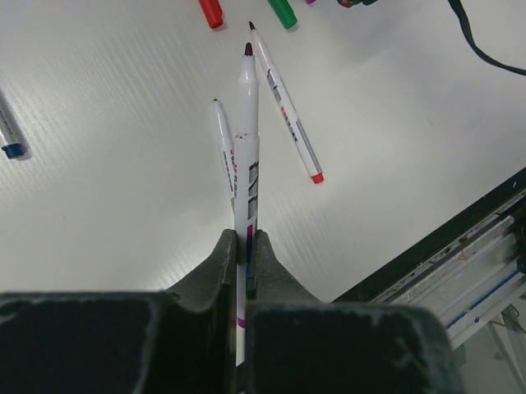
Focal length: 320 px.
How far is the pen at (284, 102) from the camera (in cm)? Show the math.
True size ≈ 13.5 cm
Edge pixels: (249, 22), (319, 182)
Size in the image = √((319 − 249)² + (182 − 22)²) = 175 px
Depth = focal length × true size / size in the image = 320 × 13.5 / 175 = 24.7 cm
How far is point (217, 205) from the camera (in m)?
0.25
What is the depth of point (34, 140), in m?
0.21
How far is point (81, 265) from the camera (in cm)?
22.4
